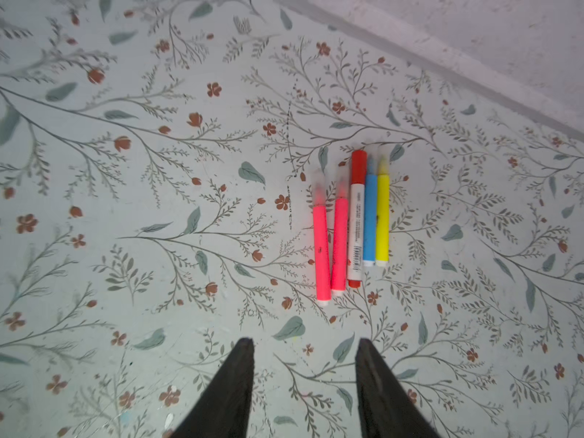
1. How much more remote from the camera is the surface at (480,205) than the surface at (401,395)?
The surface at (480,205) is farther by 0.242 metres.
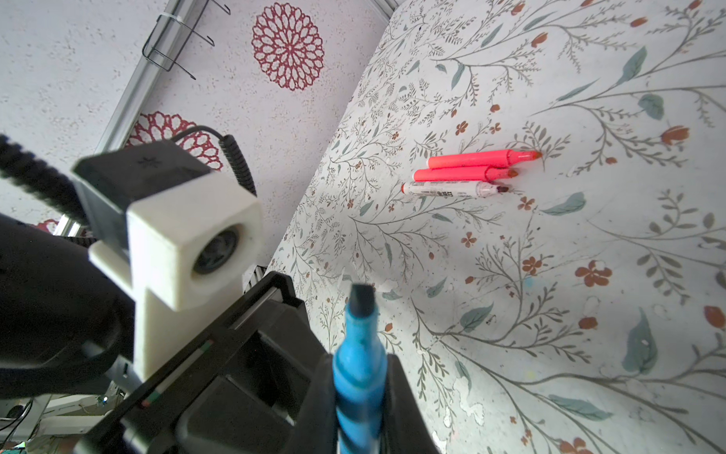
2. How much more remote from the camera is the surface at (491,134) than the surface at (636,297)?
The surface at (491,134) is farther by 0.120 metres.
